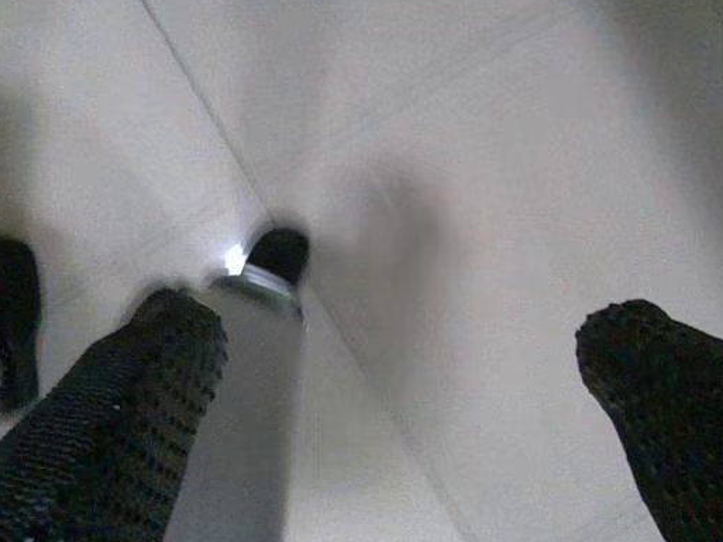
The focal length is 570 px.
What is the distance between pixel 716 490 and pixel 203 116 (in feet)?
1.931

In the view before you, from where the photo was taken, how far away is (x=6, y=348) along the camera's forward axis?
0.533m

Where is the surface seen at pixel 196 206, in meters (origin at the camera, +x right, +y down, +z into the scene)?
(-0.172, -0.068, 0.598)

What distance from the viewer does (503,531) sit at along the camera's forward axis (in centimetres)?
65.8

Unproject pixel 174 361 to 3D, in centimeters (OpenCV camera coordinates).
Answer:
(-2.7, 1.3, 8.1)

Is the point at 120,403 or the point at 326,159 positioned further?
the point at 326,159

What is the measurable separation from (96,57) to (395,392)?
468mm

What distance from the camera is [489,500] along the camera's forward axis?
2.142ft

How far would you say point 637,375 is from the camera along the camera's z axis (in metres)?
0.084

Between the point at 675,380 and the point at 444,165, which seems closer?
the point at 675,380

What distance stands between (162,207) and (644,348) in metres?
0.576

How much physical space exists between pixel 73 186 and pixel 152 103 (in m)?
0.119

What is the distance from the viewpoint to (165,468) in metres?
0.077

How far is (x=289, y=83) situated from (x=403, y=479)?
44.9 centimetres

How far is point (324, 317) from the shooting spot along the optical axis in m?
0.616

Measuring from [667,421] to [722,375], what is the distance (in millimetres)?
10

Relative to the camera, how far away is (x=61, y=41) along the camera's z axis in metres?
0.575

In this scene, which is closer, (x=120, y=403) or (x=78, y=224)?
(x=120, y=403)

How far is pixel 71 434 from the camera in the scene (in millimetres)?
63

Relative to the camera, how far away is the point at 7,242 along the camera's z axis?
23.36 inches

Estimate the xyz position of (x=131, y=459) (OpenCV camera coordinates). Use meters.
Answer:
(-0.027, 0.023, 0.068)
